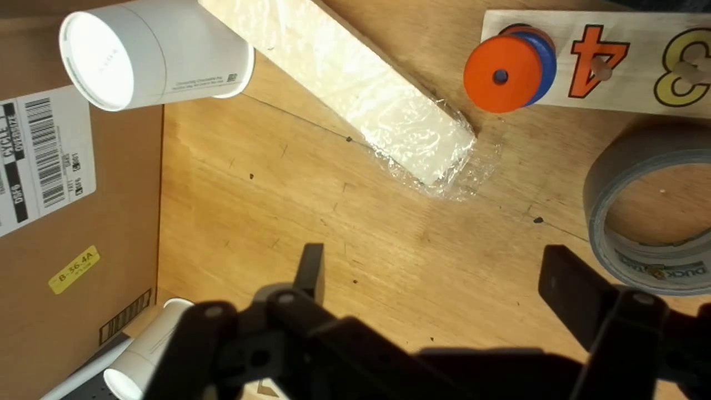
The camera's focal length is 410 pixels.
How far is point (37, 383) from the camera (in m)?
0.402
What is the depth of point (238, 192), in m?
0.407
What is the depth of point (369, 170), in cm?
33.9
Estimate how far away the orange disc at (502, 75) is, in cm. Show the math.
Actual size ≈ 3.7 cm
Endpoints: (502, 35), (502, 112)
Size in the image = 112 - 35 = 77 px
Distance = focal length × actual size / size in the image = 410 × 3.7 / 77 = 19.7 cm
